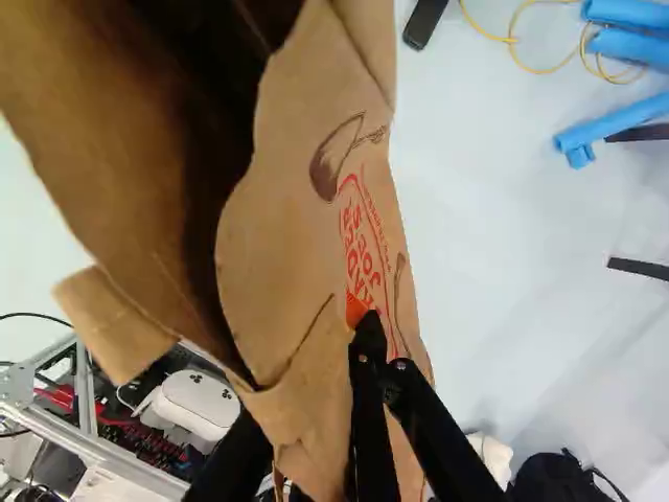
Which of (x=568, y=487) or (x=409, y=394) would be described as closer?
(x=409, y=394)

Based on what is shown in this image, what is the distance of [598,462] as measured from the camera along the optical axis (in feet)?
3.990

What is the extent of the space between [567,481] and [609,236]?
108.3 centimetres

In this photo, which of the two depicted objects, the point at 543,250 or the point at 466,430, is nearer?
the point at 543,250

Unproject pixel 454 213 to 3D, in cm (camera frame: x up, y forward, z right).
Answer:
(15.0, 80.7, 35.5)

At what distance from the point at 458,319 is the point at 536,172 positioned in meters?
0.547

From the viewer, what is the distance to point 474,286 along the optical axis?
888mm

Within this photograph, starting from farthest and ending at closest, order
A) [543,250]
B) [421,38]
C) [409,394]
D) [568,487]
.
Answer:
[568,487], [543,250], [421,38], [409,394]

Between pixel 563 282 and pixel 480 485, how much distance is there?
110.6cm

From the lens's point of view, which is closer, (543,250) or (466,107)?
(466,107)

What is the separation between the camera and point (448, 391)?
103.3 centimetres

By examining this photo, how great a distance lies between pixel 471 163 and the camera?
76.0cm

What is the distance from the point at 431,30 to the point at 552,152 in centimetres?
50.2

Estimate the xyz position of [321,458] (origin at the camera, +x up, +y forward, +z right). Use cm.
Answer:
(-6.8, 8.5, -0.8)

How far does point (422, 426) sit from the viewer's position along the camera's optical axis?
0.325 ft

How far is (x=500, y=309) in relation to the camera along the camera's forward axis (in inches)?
36.12

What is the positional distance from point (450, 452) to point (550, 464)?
1656mm

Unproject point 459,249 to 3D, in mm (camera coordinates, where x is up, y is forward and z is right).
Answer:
(37, 844, 389)

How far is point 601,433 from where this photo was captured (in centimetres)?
114.6

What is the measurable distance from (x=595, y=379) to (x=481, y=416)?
50.6cm

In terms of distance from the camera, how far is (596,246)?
85.1 cm

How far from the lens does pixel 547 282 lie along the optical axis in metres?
0.890

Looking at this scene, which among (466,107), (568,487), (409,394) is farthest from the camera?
(568,487)
